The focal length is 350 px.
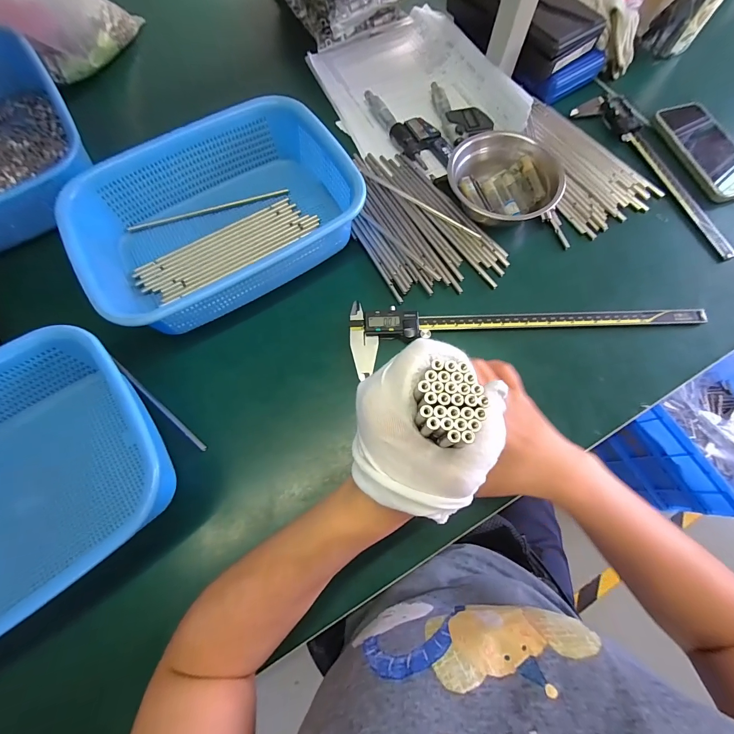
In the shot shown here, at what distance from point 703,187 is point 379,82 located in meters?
0.446

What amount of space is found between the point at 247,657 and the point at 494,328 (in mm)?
352

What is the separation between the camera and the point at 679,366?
372 mm

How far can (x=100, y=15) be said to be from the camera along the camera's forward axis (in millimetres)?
478

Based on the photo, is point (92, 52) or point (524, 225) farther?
point (92, 52)

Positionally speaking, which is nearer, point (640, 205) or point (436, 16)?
point (640, 205)

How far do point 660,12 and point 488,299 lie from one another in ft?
1.677

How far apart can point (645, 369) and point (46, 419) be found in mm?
638

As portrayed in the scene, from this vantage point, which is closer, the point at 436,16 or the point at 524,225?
the point at 524,225

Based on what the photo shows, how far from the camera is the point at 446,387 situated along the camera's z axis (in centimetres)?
16.0

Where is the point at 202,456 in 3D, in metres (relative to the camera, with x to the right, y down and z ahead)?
(-0.163, 0.089, 0.346)

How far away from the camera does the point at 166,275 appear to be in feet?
1.312

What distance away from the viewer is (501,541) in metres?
0.434

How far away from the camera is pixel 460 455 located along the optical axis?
172 millimetres

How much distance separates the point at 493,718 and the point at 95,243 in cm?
50.2

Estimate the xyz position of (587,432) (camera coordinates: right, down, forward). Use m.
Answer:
(0.220, 0.065, 0.348)

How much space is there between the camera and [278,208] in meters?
0.428

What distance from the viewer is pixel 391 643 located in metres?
0.209

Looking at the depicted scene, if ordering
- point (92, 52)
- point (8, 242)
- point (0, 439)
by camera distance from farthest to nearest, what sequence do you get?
point (92, 52)
point (8, 242)
point (0, 439)

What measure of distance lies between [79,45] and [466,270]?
587mm

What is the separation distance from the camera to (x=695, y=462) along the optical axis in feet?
2.470

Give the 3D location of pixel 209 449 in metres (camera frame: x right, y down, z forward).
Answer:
(-0.158, 0.083, 0.349)

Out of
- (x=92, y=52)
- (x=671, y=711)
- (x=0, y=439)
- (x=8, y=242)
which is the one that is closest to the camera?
(x=671, y=711)
